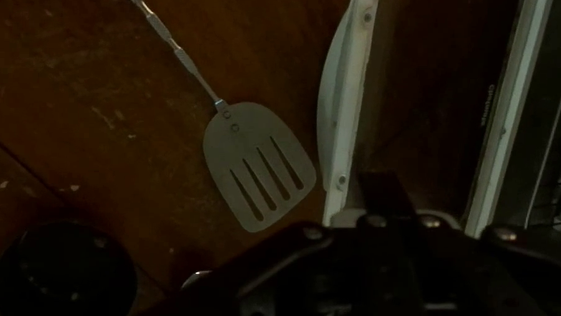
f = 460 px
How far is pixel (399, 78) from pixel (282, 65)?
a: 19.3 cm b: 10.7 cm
b
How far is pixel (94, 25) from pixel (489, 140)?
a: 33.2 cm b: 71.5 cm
a
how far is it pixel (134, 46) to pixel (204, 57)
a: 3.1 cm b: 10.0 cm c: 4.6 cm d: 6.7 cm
c
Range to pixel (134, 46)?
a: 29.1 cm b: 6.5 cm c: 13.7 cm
a
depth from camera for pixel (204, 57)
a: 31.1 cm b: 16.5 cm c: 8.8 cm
a
